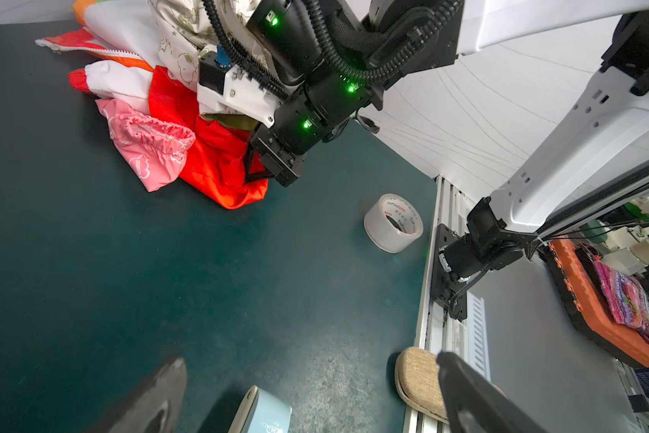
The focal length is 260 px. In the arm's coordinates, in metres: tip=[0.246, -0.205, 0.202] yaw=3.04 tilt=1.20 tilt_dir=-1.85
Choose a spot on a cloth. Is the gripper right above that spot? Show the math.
Cloth: at (227, 168)
Where the gripper would land: (220, 425)
Gap right in the picture ≈ -0.054 m, after correcting for the viewing angle (in raw pixels, the point is right of the landing spot)
Gap up in the picture ≈ 0.251 m
Picture right, in the arm's axes = (cos(yaw), sin(yaw)) = (cos(3.04), sin(3.04)) = (-0.995, 0.101)
Picture up, in the arm's axes = (-sin(yaw), cos(yaw)) = (-0.101, -0.995)
Move = gap right · picture right + gap up · picture up = -0.054 · (-0.995, 0.101) + 0.251 · (-0.101, -0.995) = (0.028, -0.255) m
Goal = tip + move = (0.246, -0.205) + (0.028, -0.255) = (0.274, -0.460) m
Length of the move = √(0.028² + (-0.255)²) = 0.257 m
Lined up (within 0.02 m)? 0.257 ≥ 0.02, so no
